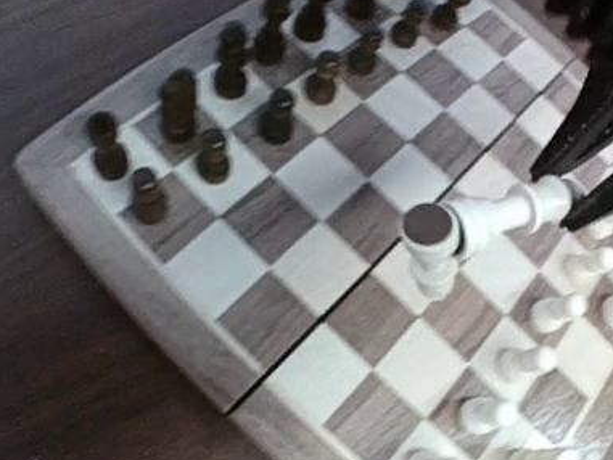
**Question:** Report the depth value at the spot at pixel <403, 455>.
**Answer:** It's roughly 19.9 centimetres from the lens.

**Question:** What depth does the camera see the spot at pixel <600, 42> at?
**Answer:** About 6.1 centimetres.

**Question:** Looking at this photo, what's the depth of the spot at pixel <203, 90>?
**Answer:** The depth is 24.4 centimetres.

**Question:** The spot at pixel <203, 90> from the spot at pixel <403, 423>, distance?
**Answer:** About 17.0 centimetres, straight-line.

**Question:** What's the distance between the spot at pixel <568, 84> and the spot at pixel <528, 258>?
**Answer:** Close to 12.5 centimetres.

